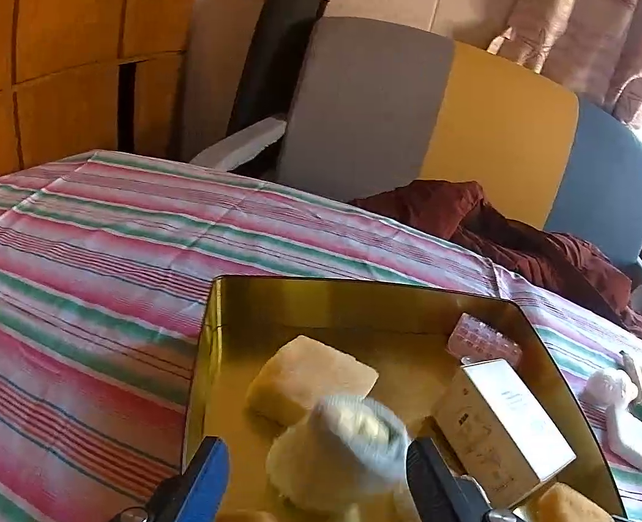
What's the z-distance of the spot at (378, 123) from the camera? Report lengths in cm.

93.2cm.

What's the length of the vector from the spot at (92, 489) to the spot at (458, 404)? Report lengths in cm.

24.5cm.

In this picture, how far from the camera is the spot at (352, 149)? Report lengths in cm.

96.5cm.

Which of the spot at (68, 300) and the spot at (92, 489) is the camera farther from?

The spot at (68, 300).

Which is further into the scene, the spot at (257, 308) or the spot at (458, 404)?

The spot at (257, 308).

